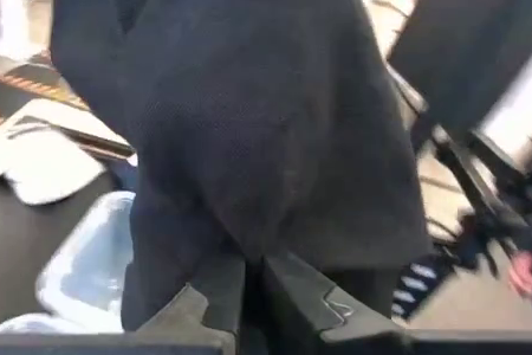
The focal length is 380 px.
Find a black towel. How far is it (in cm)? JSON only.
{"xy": [220, 59], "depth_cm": 9.8}
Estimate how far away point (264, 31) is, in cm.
9.7
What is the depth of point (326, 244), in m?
0.118
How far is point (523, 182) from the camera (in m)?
0.724
